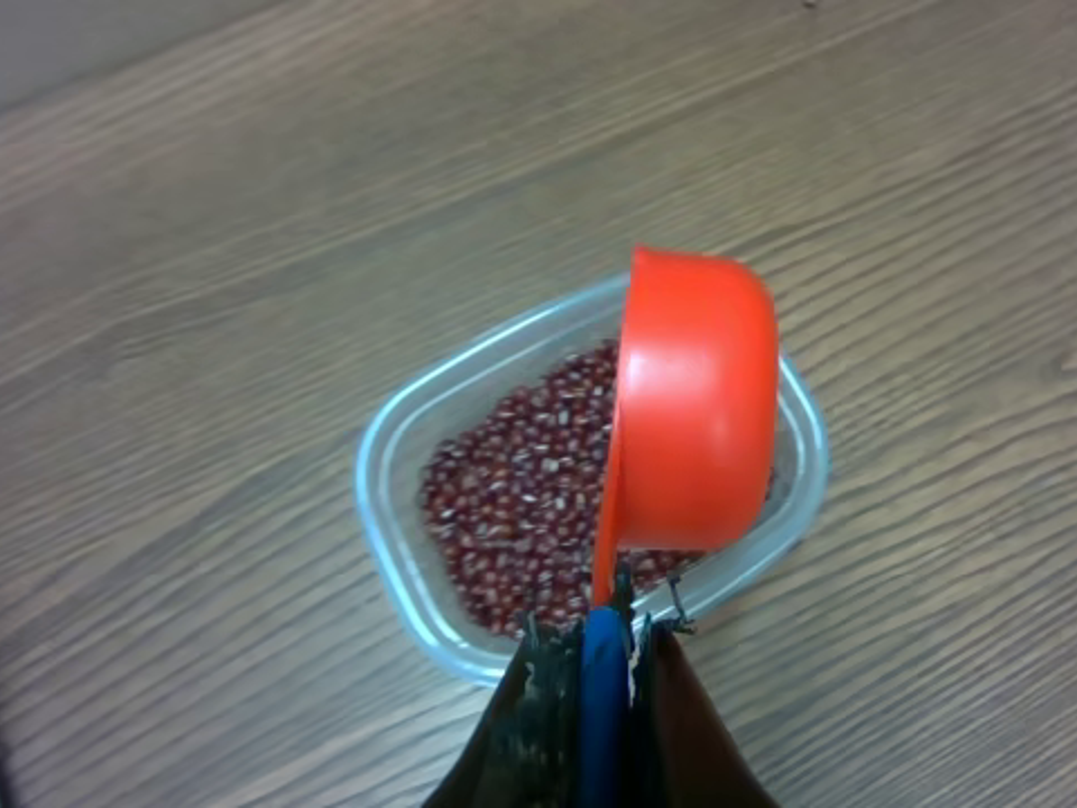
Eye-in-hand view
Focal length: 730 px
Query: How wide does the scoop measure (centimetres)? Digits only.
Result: 2.8
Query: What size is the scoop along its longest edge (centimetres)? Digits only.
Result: 5.3
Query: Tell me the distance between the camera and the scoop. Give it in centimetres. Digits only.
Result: 11.9
